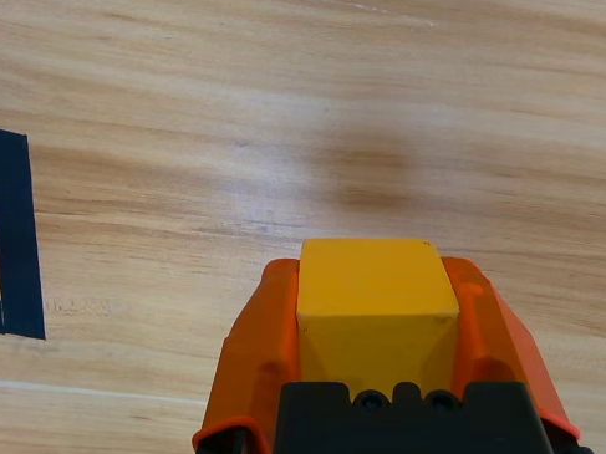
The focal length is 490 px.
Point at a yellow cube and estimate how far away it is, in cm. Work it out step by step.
Position in the image: (377, 297)
Edge pixels: (298, 318), (457, 318)
Apparent size = 457 - 298 = 159 px
Physical size: about 3.8 cm
Depth = focal length * physical size / apparent size = 490 * 3.8 / 159 = 11.7 cm
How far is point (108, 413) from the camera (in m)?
0.260
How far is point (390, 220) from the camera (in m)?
0.225
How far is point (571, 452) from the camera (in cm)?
8.8
